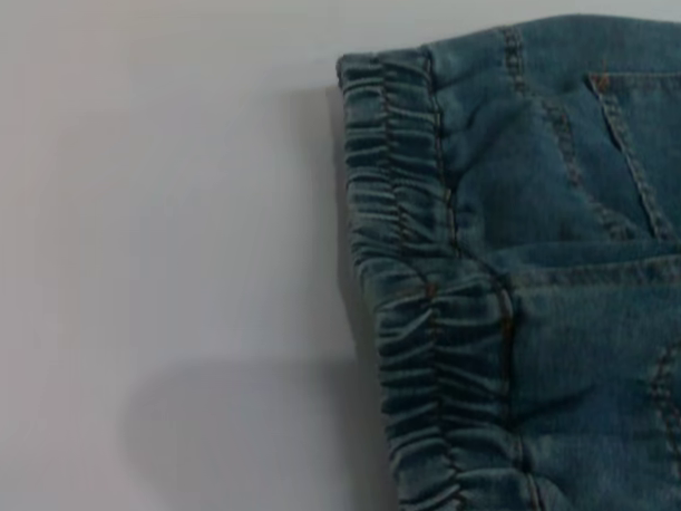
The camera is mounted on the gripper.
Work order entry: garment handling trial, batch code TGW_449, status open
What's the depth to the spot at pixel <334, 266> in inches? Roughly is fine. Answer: 10
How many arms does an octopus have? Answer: An octopus has eight arms.
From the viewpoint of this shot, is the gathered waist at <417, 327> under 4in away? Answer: Nope
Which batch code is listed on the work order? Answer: The batch code listed is TGW_449.
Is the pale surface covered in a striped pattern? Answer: No, the pale surface is plain.
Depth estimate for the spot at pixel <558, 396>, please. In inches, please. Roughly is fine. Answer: 9
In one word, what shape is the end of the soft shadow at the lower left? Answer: Rounded
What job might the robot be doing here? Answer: Handling or folding jeans
